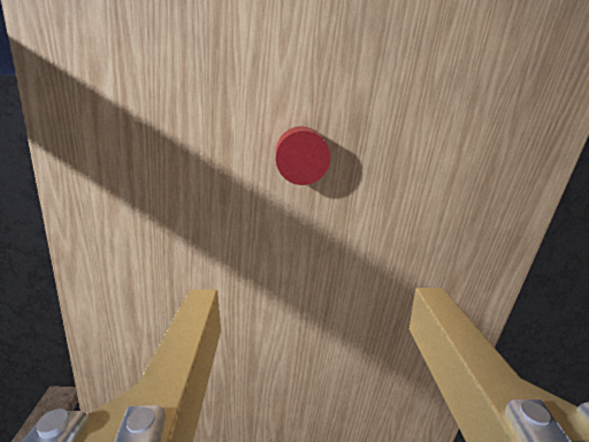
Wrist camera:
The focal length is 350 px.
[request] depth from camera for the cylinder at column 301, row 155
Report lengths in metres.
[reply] Its depth is about 0.296 metres.
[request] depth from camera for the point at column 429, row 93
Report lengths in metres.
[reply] Its depth is about 0.306 metres.
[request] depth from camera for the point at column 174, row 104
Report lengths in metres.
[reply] Its depth is about 0.298 metres.
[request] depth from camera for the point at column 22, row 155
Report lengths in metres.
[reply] Its depth is about 1.201 metres.
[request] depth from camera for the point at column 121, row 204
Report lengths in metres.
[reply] Its depth is about 0.331 metres.
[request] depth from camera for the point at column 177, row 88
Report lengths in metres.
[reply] Its depth is about 0.293 metres.
